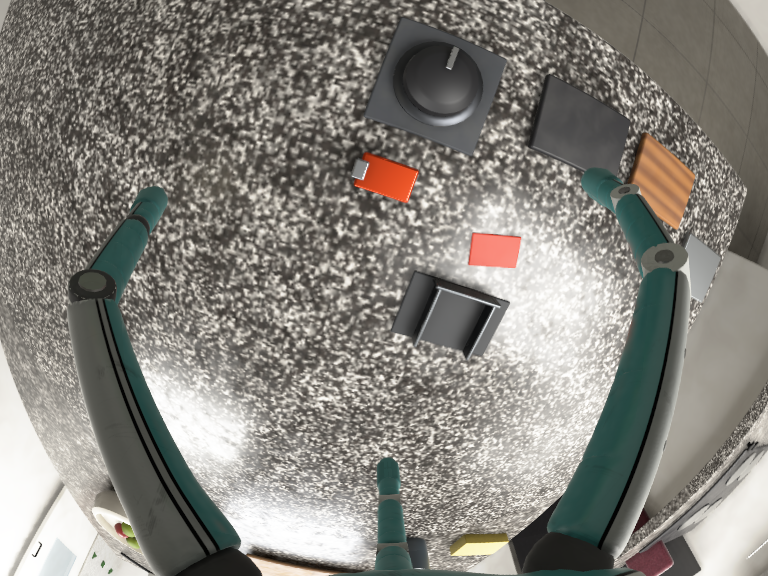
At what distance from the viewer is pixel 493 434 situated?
531 mm

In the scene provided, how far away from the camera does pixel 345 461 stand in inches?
21.43

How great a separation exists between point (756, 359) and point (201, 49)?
8.591 ft

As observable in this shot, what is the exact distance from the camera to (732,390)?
3.818 ft

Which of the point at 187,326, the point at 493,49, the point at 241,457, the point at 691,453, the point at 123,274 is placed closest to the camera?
the point at 123,274

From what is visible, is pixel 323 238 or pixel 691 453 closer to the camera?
pixel 323 238

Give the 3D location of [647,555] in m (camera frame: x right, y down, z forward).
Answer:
(1.646, 1.671, 1.135)

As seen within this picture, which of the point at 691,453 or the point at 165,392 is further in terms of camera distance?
the point at 691,453

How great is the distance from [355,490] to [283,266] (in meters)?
0.47

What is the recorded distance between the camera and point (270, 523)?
65.0 centimetres

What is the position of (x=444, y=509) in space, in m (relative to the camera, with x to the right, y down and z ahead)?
(0.136, 0.497, 0.631)

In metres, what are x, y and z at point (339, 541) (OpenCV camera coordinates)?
(-0.115, 0.654, 0.688)

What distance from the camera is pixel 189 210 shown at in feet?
1.20

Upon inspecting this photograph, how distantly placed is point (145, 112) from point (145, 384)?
43.3 cm

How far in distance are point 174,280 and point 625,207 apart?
1.583ft

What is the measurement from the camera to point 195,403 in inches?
19.15

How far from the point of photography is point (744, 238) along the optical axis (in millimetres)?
1391

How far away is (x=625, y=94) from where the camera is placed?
316 mm

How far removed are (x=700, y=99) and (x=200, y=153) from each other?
2.32 metres

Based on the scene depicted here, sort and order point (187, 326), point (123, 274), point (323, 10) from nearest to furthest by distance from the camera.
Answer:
point (123, 274), point (323, 10), point (187, 326)

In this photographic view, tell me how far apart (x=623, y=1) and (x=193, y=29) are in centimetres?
187.8

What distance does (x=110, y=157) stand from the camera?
325mm
